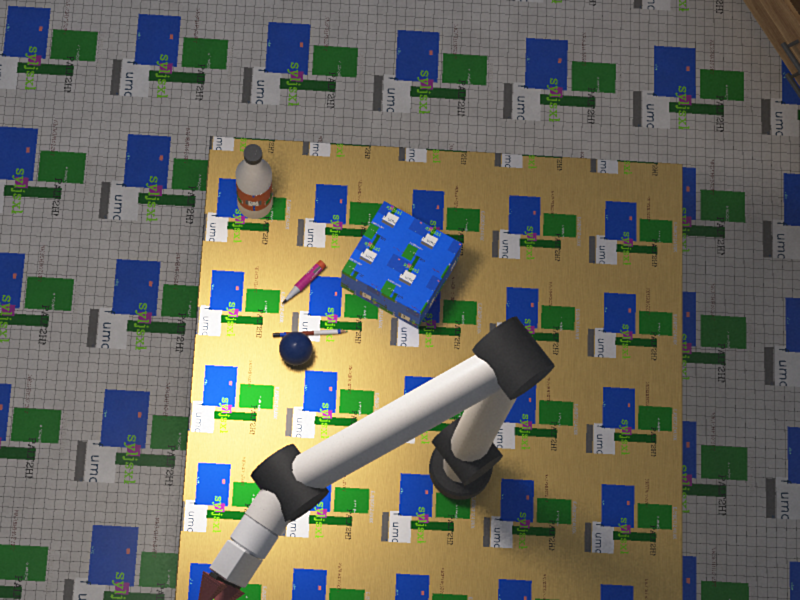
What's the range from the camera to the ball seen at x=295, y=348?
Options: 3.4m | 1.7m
3.4m
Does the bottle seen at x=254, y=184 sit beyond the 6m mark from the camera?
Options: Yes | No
No
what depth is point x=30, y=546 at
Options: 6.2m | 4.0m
4.0m
